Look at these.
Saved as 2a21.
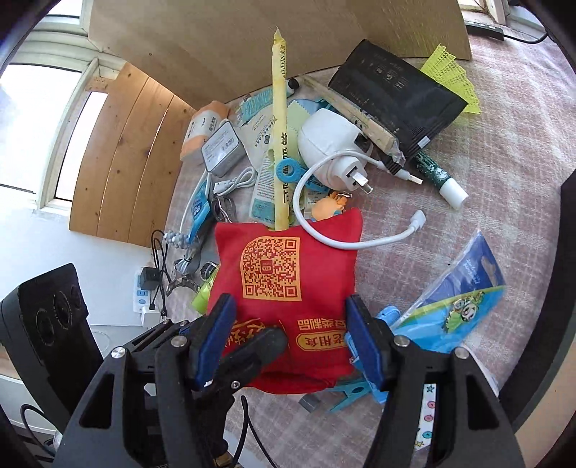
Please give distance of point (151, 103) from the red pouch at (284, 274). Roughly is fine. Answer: 550 mm
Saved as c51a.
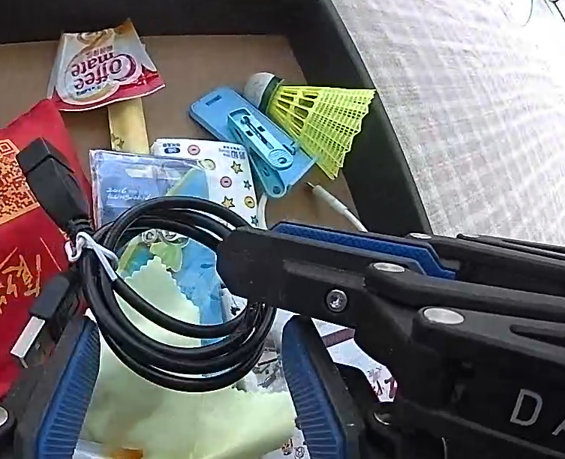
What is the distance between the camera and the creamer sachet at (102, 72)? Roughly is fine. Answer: 222 mm
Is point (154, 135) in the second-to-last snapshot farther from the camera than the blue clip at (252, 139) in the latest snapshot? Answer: Yes
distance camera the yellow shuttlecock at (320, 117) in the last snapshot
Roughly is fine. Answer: 269 mm
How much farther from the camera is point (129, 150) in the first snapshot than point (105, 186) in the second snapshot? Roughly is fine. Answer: 203 mm
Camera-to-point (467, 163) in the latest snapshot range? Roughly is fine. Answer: 466 mm
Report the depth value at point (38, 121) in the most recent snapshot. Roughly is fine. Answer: 177 mm
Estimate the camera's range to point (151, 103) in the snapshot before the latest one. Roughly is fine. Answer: 384 mm
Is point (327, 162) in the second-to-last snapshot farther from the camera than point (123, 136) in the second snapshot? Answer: No
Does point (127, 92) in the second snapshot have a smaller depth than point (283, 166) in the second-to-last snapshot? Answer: No
